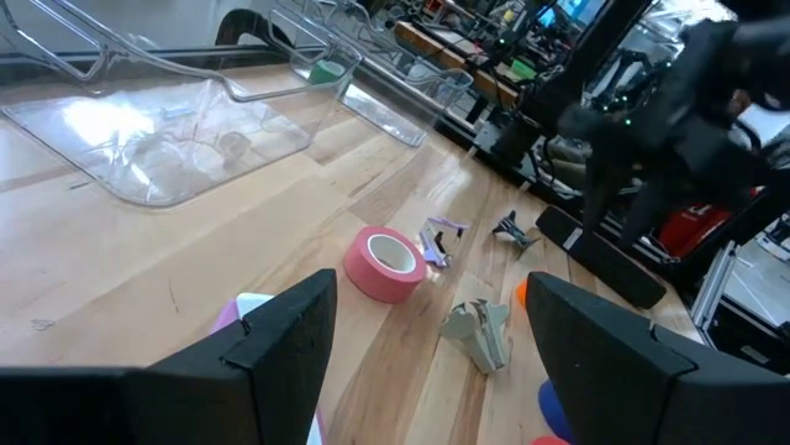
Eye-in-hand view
Q1. Given the wrist camera frame, should the end effector be moved up or down to point directly at the grey staple remover at 482,331?
(1) down
(2) up
A1. 1

Q2. Is the pink tape roll at 389,262 less than 300 mm from where the fingers end?
(1) No
(2) Yes
A2. 2

Q3. What is the depth value of the grey staple remover at 482,331?
(1) 460 mm
(2) 305 mm
A3. 2

Q4. Is the grey staple remover at 482,331 positioned to the left or right of the gripper in this frame?
(1) right
(2) left
A4. 1

